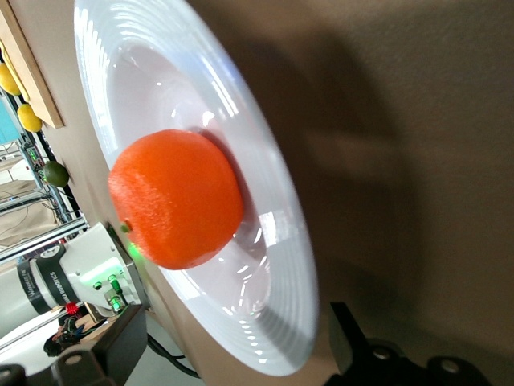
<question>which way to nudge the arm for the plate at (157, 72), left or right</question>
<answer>left</answer>
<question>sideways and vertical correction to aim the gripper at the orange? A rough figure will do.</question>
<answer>left: 3 cm, then up: 6 cm</answer>
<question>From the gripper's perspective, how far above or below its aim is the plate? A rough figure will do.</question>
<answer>up: 12 cm</answer>
